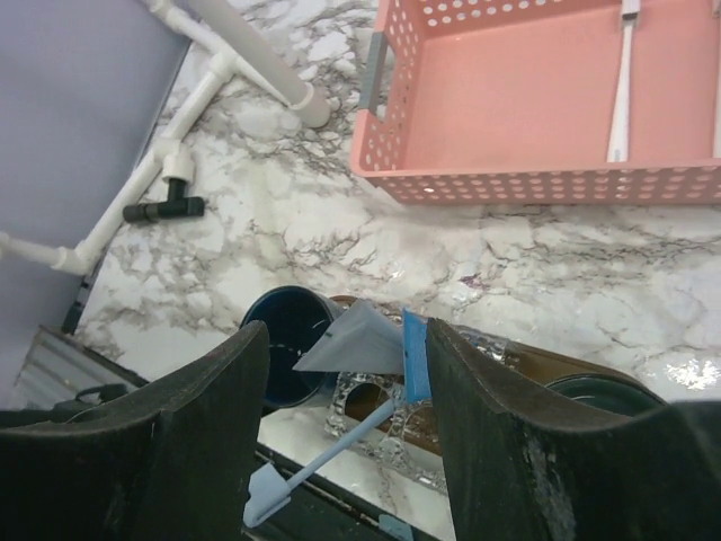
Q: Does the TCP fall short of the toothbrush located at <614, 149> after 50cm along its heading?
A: no
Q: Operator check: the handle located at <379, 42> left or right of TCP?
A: right
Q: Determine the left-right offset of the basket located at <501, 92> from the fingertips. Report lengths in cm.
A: right: 13.9cm
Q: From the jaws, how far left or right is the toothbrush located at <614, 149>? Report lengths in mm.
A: right: 211mm
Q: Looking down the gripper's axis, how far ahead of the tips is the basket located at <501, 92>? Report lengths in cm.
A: 32.0cm
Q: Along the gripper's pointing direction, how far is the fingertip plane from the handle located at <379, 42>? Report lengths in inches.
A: 13.1in
